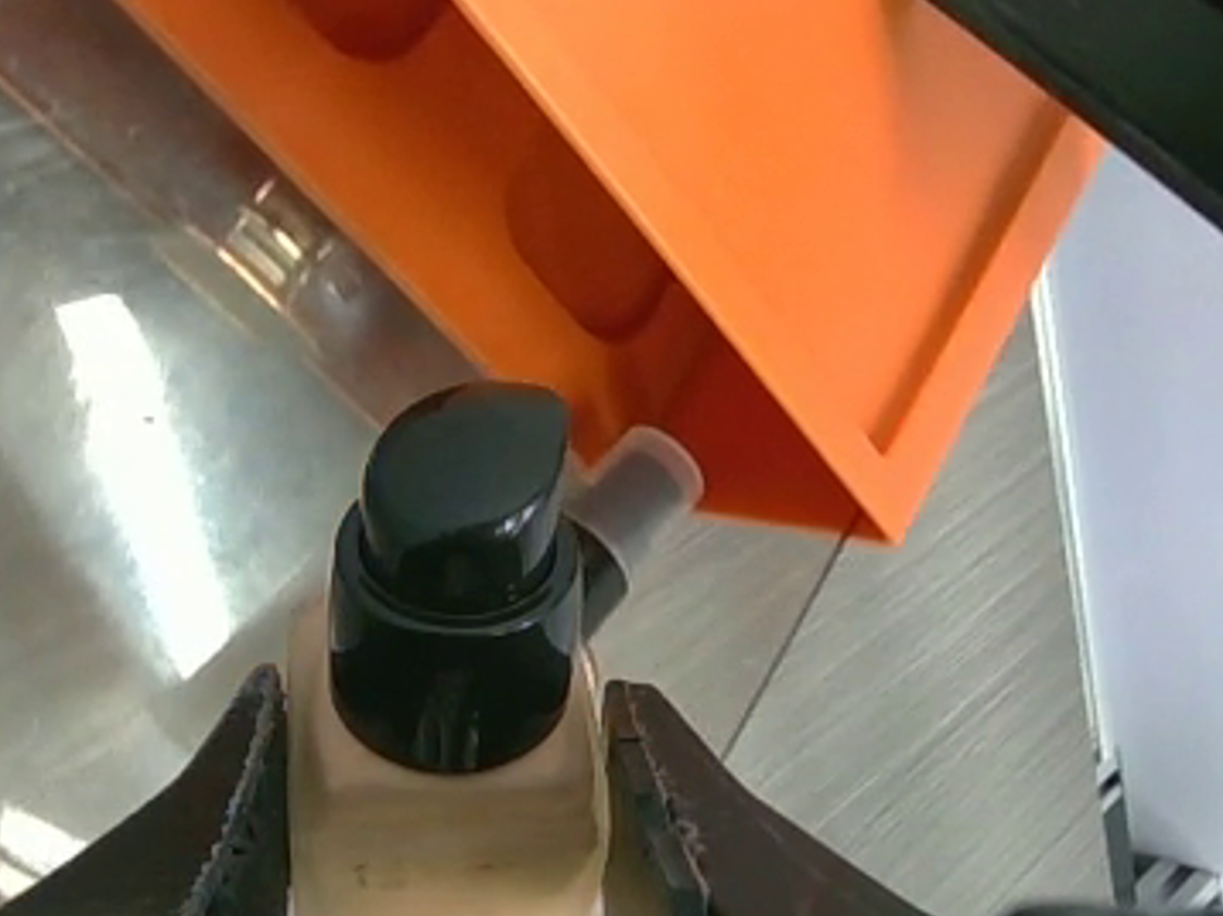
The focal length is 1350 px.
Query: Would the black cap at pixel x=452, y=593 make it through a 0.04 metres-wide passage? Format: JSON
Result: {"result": true}
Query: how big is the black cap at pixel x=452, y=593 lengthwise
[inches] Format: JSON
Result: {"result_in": 1.4}
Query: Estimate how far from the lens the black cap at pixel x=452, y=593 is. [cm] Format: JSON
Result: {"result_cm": 11.5}
